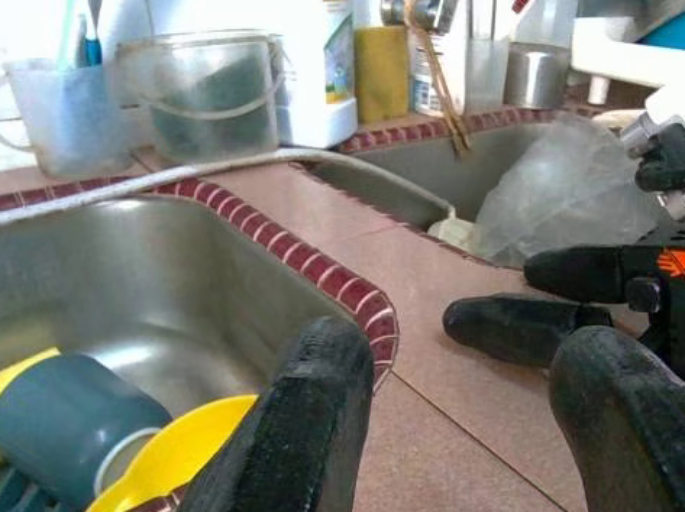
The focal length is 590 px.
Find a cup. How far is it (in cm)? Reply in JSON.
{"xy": [73, 117], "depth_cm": 42.2}
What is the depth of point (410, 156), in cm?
60.7
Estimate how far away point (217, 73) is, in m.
0.434
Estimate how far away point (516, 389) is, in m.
0.236
